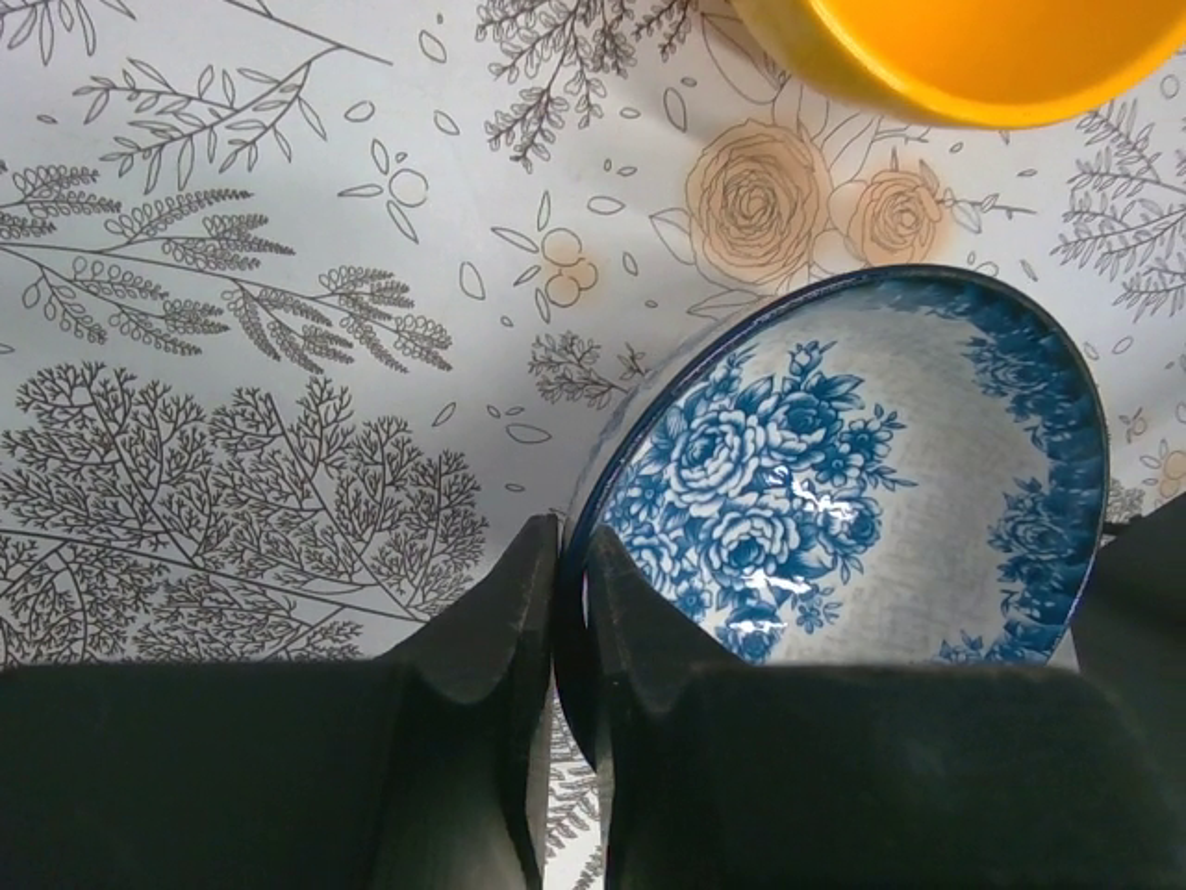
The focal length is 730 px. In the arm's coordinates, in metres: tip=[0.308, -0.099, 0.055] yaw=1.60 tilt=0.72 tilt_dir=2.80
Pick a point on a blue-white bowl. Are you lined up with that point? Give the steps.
Blue-white bowl: pixel (862, 477)
Where the gripper would land if it went straight down: (530, 494)
Error right in the image: about 0.076 m
Error up in the image: about 0.006 m
Image right, in the arm's axes = (cos(yaw), sin(yaw)) = (cos(1.60), sin(1.60)) = (-0.029, 1.000)
Image up, in the arm's axes = (-sin(yaw), cos(yaw)) = (-1.000, -0.029)
Move = error right * image right + error up * image up = 0.076 * (-0.029, 1.000) + 0.006 * (-1.000, -0.029) = (-0.008, 0.076) m
Goal = tip + move = (0.308, -0.099) + (-0.008, 0.076) = (0.300, -0.023) m
Distance to move = sqrt((-0.008)^2 + 0.076^2) = 0.076 m
Lined up (within 0.02 m)? 0.076 >= 0.02, so no
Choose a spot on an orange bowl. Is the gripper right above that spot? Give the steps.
Orange bowl: pixel (973, 63)
Where the gripper would land if it went straight down: (530, 494)
Error right in the image: about 0.081 m
Error up in the image: about 0.094 m
Image right, in the arm's axes = (cos(yaw), sin(yaw)) = (cos(1.60), sin(1.60)) = (-0.029, 1.000)
Image up, in the arm's axes = (-sin(yaw), cos(yaw)) = (-1.000, -0.029)
Move = error right * image right + error up * image up = 0.081 * (-0.029, 1.000) + 0.094 * (-1.000, -0.029) = (-0.096, 0.078) m
Goal = tip + move = (0.308, -0.099) + (-0.096, 0.078) = (0.212, -0.021) m
Distance to move = sqrt((-0.096)^2 + 0.078^2) = 0.124 m
Lined up (within 0.02 m)? 0.124 >= 0.02, so no
